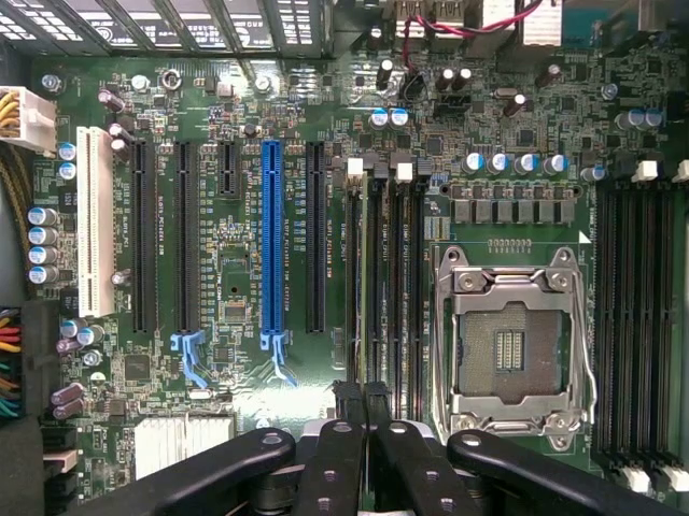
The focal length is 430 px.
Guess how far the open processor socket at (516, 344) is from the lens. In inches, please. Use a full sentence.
The open processor socket at (516, 344) has a depth from the camera of 8.3 inches.
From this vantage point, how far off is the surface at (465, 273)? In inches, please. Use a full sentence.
As far as I can tell, the surface at (465, 273) is 8.1 inches from the camera.
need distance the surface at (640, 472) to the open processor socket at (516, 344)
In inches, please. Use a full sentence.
The distance separating the surface at (640, 472) and the open processor socket at (516, 344) is roughly 3.2 inches.
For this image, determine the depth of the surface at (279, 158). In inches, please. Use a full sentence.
Seen from the camera, the surface at (279, 158) lies at a depth of 7.9 inches.
